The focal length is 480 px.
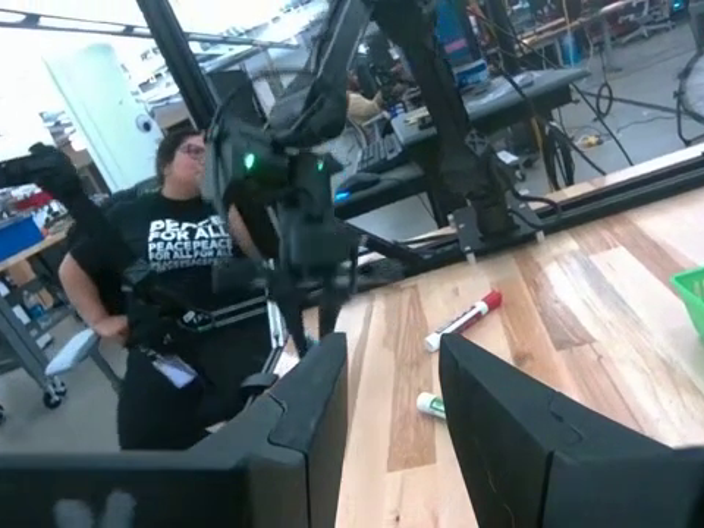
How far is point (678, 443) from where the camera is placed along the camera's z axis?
1.124ft

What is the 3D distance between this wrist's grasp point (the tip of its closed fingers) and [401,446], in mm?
373

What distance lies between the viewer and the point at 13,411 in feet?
10.76

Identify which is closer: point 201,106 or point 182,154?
point 201,106

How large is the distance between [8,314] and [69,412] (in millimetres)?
779

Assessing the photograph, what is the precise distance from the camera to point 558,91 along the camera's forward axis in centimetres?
111.5

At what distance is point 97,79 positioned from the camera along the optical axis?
3.65 metres

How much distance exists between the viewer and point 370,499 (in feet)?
1.33

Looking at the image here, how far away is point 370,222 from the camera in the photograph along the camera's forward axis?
3.958 ft

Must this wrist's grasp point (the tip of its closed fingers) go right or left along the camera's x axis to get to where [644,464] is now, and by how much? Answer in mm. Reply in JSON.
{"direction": "right", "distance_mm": 17}

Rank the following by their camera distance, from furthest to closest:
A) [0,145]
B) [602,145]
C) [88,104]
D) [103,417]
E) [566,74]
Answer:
1. [0,145]
2. [88,104]
3. [602,145]
4. [103,417]
5. [566,74]

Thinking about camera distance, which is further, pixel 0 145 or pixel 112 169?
pixel 0 145

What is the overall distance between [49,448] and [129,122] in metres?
2.45

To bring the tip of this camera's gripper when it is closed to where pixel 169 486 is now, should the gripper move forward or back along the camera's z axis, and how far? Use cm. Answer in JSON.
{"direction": "back", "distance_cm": 7.3}

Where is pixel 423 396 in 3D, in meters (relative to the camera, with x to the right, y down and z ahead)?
(0.071, 0.133, 0.477)

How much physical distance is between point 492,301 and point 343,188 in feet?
2.34

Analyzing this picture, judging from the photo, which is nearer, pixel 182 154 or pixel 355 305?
pixel 355 305

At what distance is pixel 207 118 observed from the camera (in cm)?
71.8

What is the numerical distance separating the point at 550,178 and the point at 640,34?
362.0 centimetres

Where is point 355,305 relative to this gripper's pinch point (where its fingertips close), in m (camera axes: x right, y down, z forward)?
(-0.004, 0.049, 0.666)

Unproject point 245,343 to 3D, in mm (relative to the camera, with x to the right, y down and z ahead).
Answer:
(-196, 148, 876)

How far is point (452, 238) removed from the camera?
2.686ft

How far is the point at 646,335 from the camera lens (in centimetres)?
45.6

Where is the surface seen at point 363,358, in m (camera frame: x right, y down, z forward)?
(0.014, 0.123, 0.618)

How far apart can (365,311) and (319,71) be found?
0.37 meters

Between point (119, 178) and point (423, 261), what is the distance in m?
3.63

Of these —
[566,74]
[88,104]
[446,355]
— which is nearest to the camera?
[446,355]
